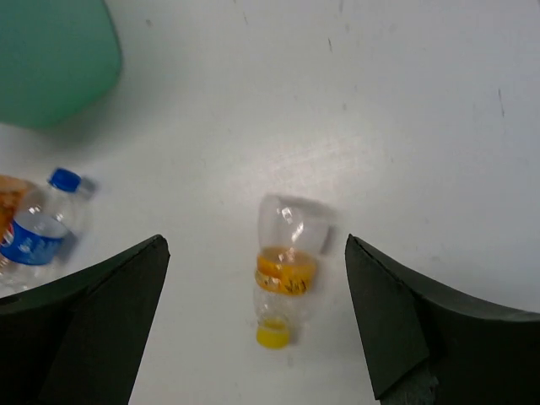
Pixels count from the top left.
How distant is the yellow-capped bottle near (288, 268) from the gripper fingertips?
Roughly 16.3 centimetres
